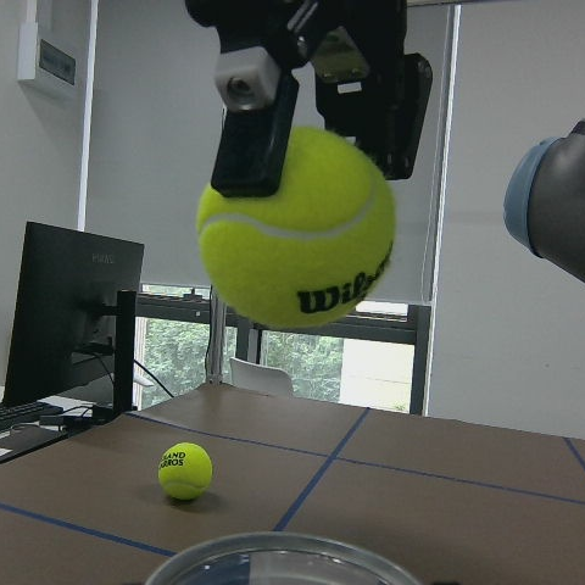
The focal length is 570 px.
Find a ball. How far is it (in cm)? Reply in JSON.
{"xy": [293, 256], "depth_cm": 17.6}
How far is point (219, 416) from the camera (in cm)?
110.9
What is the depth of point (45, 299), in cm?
99.5
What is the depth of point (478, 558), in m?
0.610
